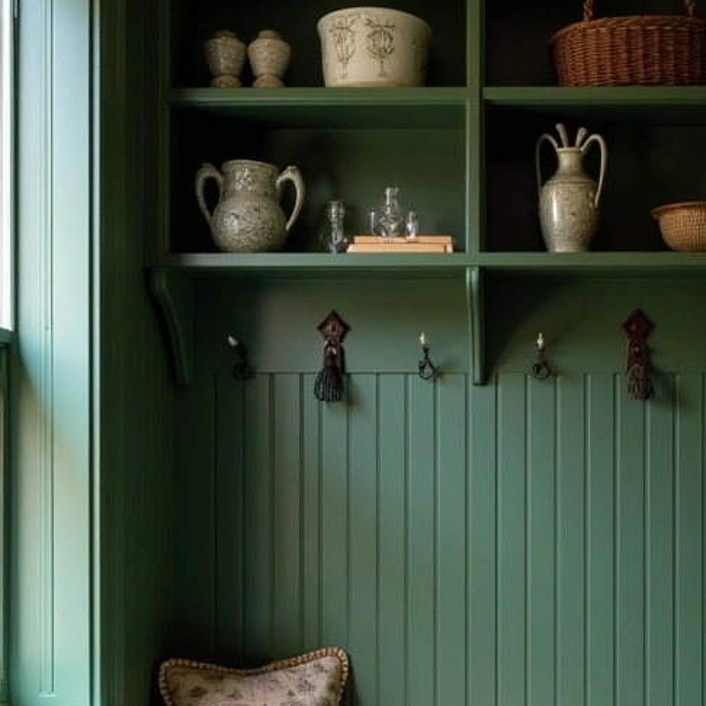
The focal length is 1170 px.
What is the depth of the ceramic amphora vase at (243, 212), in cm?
265.0
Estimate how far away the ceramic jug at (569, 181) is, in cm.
263.5
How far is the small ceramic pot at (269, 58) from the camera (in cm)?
267.2
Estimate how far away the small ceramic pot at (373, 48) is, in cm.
260.5
